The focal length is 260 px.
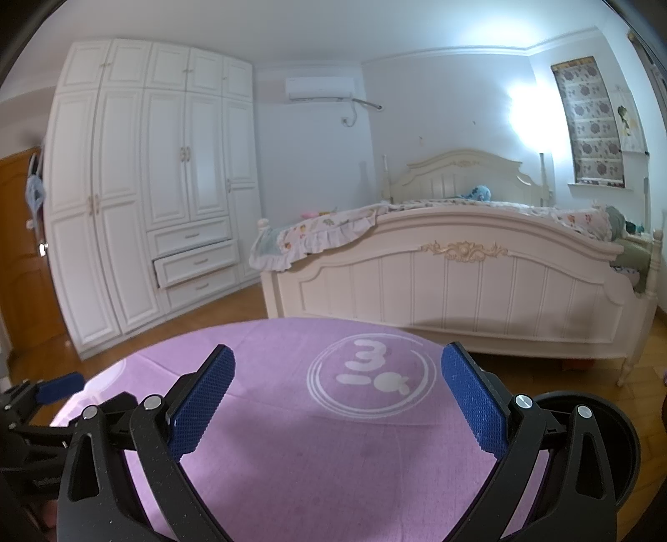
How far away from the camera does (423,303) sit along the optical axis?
3.241 feet

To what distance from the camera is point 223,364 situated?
0.09m

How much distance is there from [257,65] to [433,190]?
2609mm

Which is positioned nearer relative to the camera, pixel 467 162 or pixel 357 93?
pixel 467 162

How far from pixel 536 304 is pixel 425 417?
0.86m

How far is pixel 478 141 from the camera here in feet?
7.31

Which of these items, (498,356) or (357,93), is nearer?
(498,356)

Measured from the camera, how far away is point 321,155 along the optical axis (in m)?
2.76

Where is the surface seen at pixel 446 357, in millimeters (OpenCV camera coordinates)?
(47, 33, 99)

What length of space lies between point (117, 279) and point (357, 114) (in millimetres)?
3094

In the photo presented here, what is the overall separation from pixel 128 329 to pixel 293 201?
7.033 ft

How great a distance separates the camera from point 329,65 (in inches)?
96.02

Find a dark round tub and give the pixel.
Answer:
[617, 438]

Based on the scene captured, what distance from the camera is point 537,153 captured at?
6.212 ft

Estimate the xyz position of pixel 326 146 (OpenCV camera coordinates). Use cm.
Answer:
(-10.5, -155.6, 275.0)

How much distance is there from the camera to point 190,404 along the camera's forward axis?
65 millimetres

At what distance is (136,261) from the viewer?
5.078 ft

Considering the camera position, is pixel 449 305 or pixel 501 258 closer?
pixel 501 258
